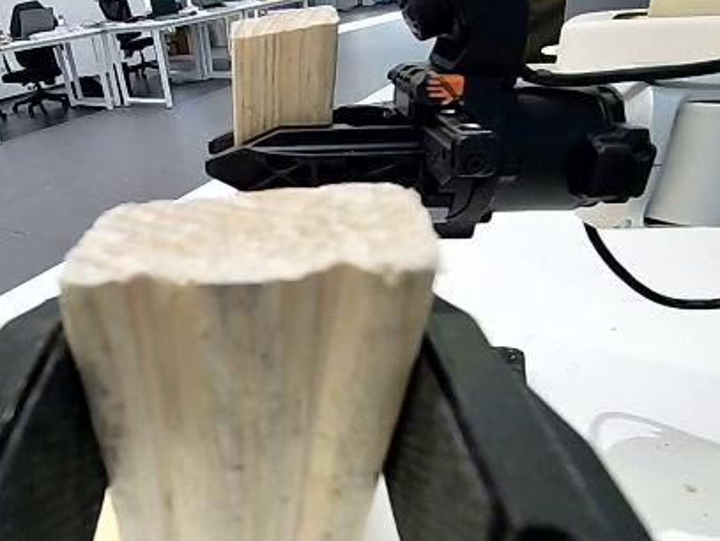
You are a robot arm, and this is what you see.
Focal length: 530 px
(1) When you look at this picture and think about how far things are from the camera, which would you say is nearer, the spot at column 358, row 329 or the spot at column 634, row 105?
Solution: the spot at column 358, row 329
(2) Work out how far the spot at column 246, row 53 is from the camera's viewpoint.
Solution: 7.1 inches
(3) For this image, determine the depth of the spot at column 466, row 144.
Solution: 7.4 inches
